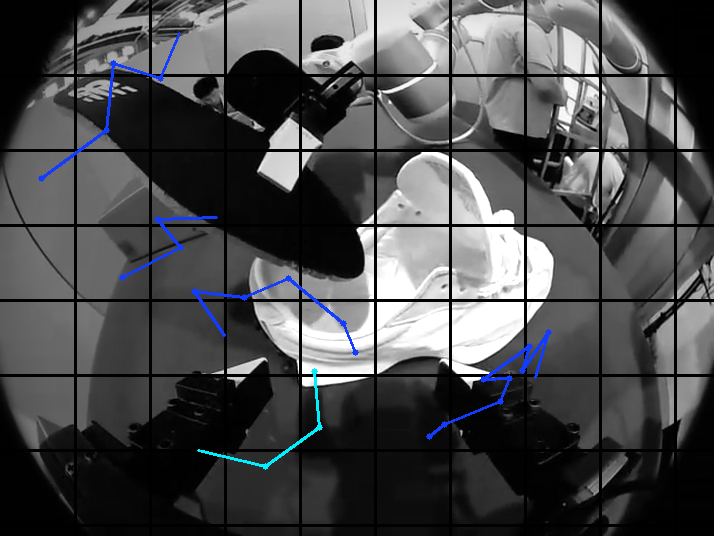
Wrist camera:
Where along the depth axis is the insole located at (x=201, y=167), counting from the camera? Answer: 73 millimetres, roughly.
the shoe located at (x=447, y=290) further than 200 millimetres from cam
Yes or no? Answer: no
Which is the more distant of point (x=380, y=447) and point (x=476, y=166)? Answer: Point (x=476, y=166), by depth.
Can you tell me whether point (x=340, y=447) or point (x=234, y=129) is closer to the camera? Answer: Point (x=234, y=129) is closer to the camera.
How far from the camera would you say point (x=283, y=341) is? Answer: That's 147 millimetres.
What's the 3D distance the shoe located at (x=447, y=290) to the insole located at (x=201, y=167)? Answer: Just about 133 millimetres.
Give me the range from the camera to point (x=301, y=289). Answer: It's 169 millimetres away.
